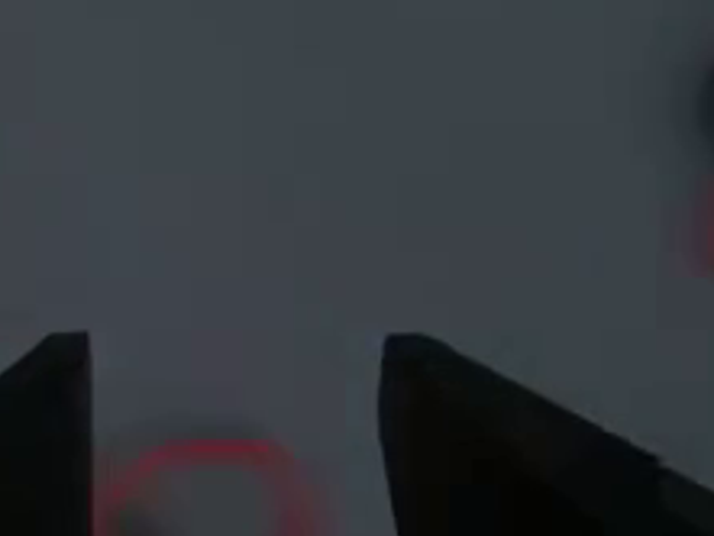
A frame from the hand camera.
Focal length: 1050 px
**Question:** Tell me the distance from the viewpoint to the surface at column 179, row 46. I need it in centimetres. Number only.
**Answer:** 20.1

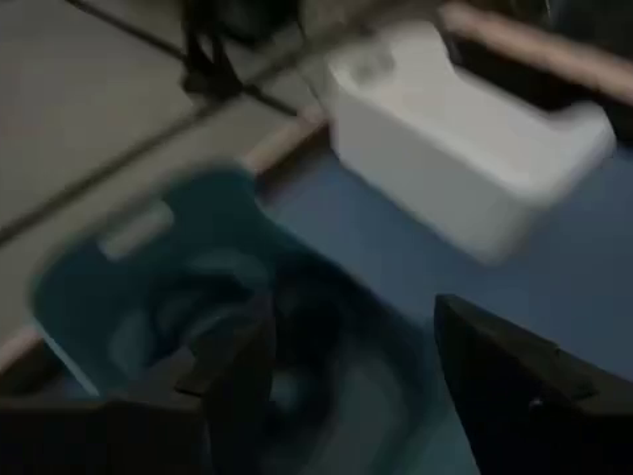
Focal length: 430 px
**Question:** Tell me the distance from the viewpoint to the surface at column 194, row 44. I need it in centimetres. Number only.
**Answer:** 189.5

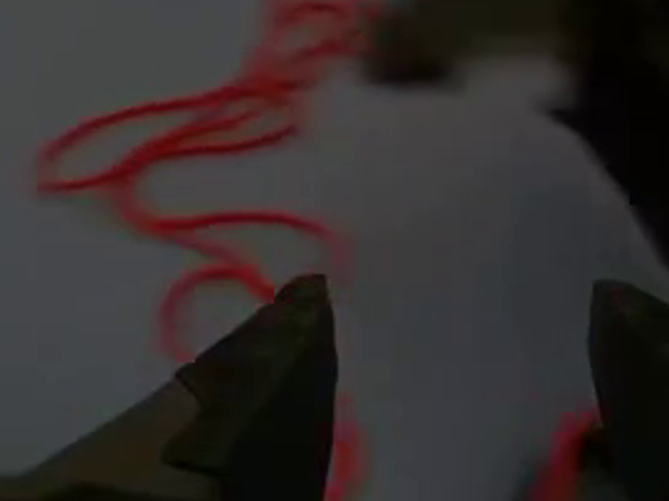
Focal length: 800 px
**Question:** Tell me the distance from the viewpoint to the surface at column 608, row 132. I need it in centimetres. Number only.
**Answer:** 22.1

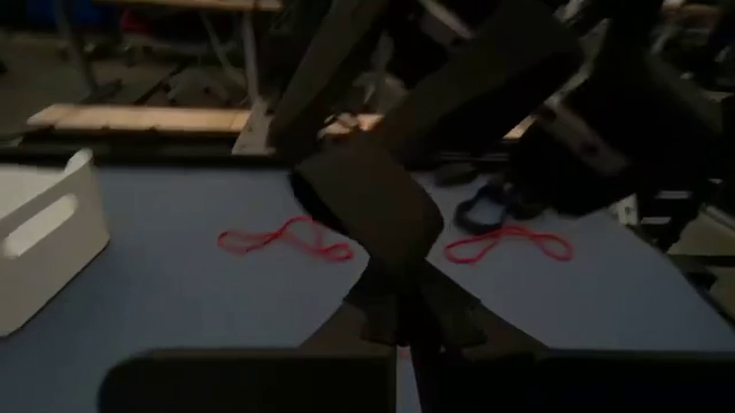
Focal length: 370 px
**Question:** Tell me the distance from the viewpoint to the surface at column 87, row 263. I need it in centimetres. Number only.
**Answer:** 31.0

